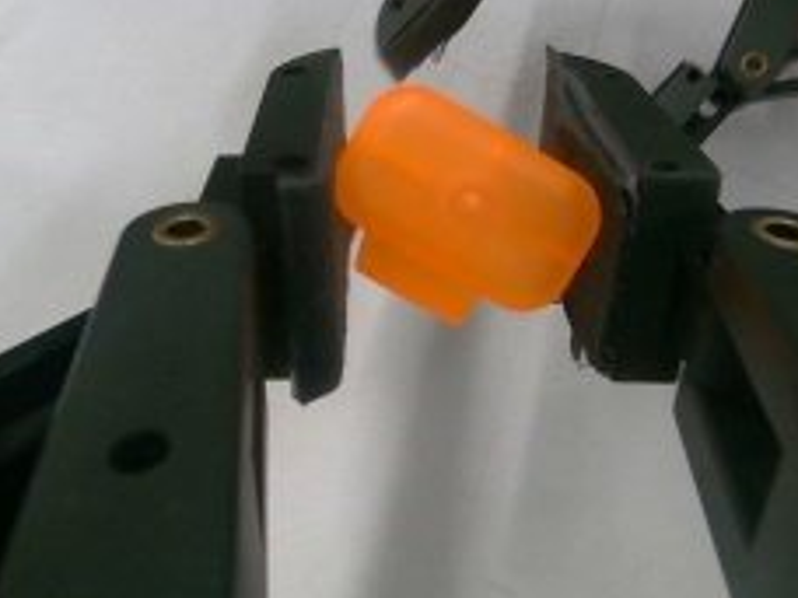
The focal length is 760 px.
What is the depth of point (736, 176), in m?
0.27
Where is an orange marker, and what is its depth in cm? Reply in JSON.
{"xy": [467, 225], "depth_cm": 8.5}
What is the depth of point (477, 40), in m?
0.29
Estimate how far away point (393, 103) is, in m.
0.09
